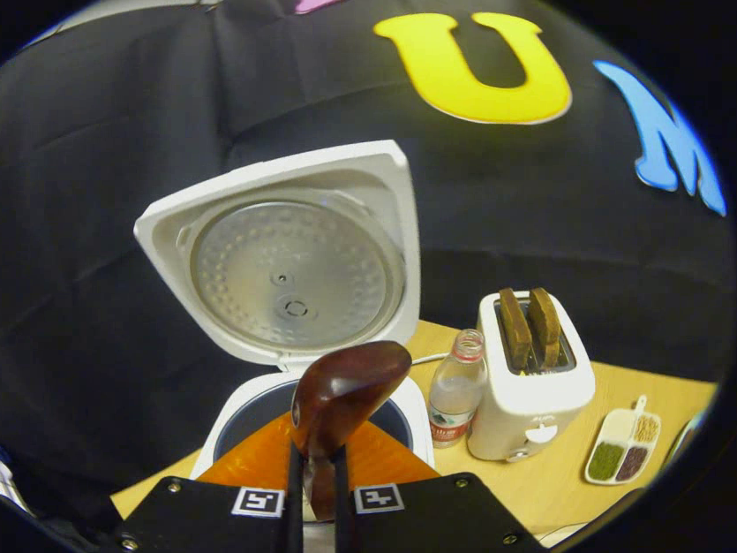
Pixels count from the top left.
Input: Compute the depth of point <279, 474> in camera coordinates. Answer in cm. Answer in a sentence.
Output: Point <279, 474> sits 7.0 cm from the camera.
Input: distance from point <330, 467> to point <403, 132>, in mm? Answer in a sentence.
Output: Point <330, 467> and point <403, 132> are 534 mm apart.
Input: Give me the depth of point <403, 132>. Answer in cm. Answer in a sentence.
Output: Looking through the camera, point <403, 132> is about 45.3 cm away.
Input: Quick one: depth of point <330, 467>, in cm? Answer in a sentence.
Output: The range from the camera to point <330, 467> is 8.6 cm.
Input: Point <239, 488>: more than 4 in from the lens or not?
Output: No.
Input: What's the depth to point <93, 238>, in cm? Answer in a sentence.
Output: The camera sees point <93, 238> at a depth of 38.4 cm.
